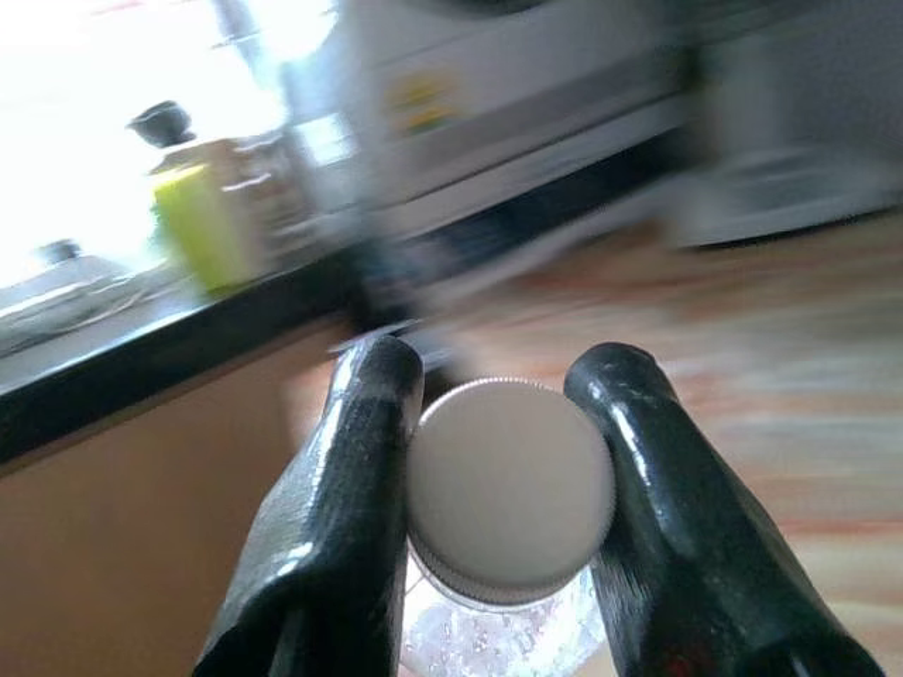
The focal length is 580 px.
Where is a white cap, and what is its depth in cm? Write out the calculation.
Location: (510, 466)
Edge pixels: (510, 380), (510, 604)
Size in the image = 604 - 380 = 224 px
Physical size ~ 3.0 cm
Depth = focal length * physical size / size in the image = 580 * 3.0 / 224 = 7.8 cm
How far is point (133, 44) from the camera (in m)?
1.15
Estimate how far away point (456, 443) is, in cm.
7.8
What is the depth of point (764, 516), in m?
0.07
